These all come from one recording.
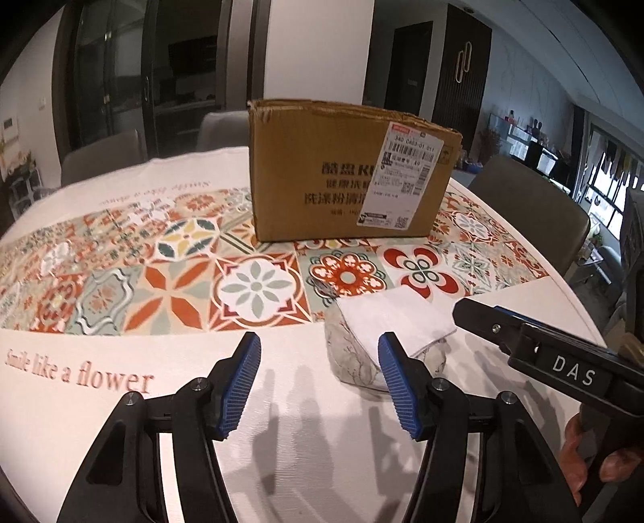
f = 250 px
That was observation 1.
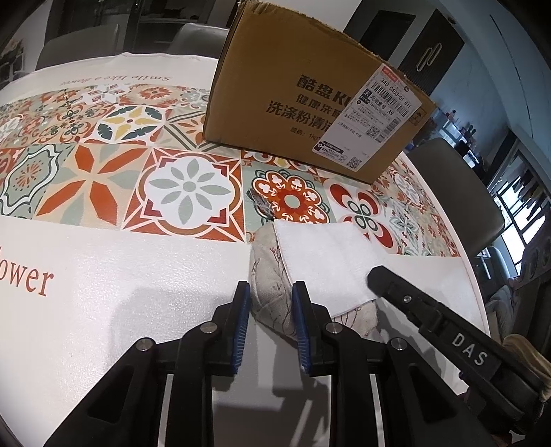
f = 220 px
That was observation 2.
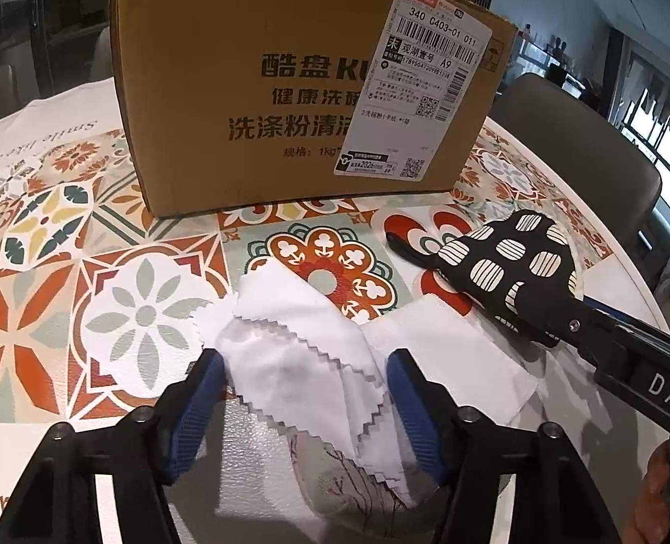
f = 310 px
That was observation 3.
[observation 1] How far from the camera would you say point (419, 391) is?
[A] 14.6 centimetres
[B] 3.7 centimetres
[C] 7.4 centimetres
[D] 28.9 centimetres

C

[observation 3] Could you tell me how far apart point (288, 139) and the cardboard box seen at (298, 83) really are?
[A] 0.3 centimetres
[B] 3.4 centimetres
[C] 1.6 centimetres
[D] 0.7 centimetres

B

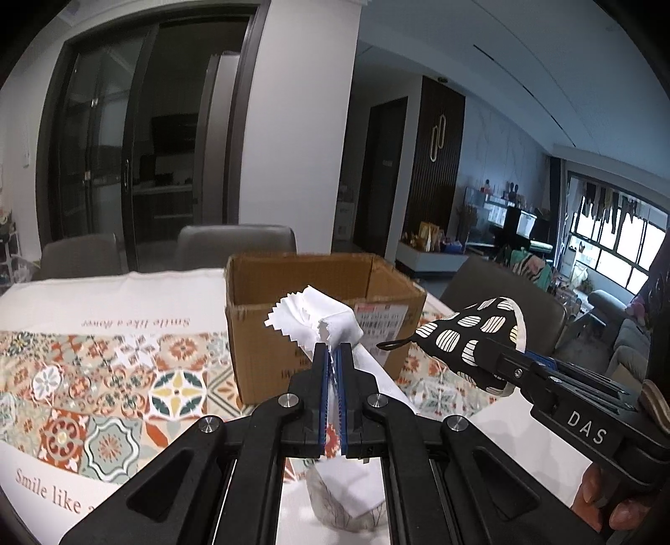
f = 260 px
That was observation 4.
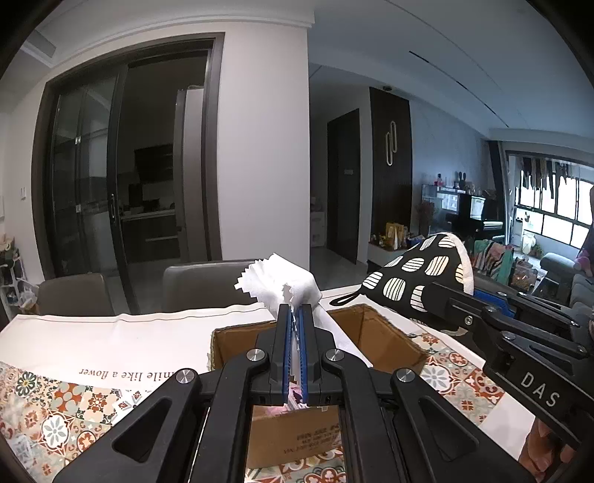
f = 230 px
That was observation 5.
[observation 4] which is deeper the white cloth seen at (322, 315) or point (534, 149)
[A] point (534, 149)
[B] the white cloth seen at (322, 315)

A

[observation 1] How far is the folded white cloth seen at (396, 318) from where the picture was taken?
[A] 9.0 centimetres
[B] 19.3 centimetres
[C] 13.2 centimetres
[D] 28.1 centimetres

B

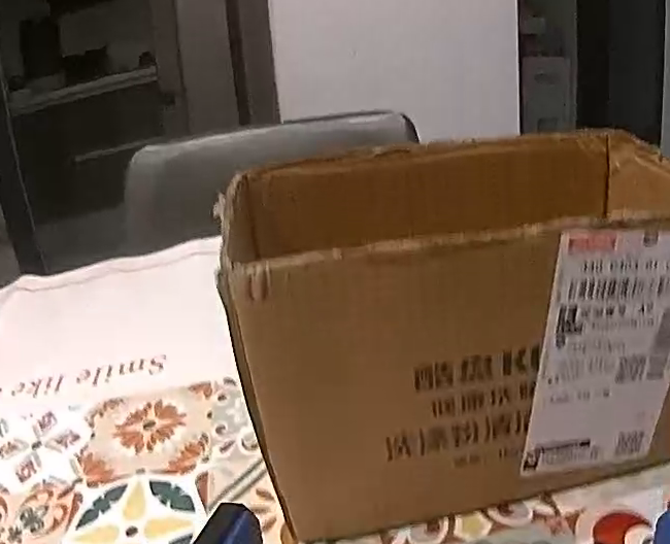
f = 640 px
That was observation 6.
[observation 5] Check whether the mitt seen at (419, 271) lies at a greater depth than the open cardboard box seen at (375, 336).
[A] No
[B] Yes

A

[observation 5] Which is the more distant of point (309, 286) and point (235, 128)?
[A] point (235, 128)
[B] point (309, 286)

A

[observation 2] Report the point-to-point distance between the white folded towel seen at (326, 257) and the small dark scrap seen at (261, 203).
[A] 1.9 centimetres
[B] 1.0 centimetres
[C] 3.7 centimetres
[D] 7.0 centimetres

D

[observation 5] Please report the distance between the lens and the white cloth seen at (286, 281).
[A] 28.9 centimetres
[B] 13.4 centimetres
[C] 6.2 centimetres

B

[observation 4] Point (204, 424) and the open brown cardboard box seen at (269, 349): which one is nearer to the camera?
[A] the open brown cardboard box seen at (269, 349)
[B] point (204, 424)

B

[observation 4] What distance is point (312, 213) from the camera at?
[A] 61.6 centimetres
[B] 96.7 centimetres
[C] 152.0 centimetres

C

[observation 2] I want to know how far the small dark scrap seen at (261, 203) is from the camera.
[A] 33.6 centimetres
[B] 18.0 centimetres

B

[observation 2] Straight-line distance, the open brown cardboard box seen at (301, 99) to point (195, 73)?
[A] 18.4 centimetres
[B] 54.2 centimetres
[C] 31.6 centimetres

C

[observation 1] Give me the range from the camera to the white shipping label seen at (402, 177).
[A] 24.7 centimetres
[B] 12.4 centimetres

A

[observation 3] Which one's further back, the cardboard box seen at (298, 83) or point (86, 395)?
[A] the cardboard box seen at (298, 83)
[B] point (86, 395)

A

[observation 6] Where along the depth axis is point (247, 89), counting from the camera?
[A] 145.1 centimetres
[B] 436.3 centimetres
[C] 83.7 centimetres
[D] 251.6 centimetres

A

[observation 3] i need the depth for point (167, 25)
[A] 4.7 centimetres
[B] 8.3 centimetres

B

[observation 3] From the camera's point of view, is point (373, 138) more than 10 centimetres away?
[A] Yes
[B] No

A

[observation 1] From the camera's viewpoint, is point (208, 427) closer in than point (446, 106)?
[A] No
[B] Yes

B

